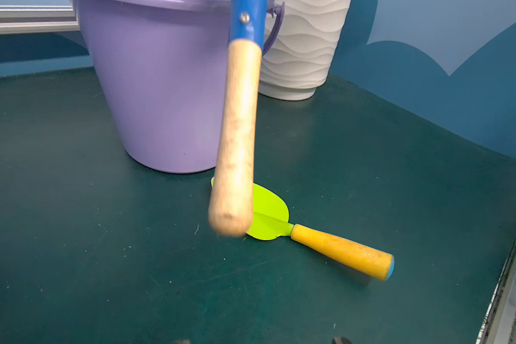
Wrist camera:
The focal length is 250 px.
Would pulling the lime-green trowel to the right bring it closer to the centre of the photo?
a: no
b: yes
a
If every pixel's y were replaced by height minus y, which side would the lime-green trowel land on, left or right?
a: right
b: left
a
